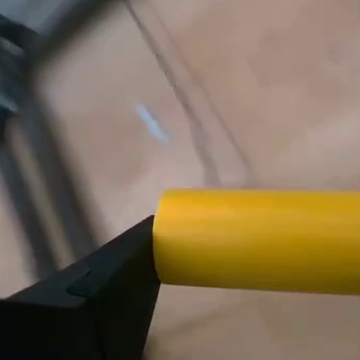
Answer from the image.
In this image, the depth of the yellow cylinder block near column 268, row 241 is roughly 8.5 centimeters.
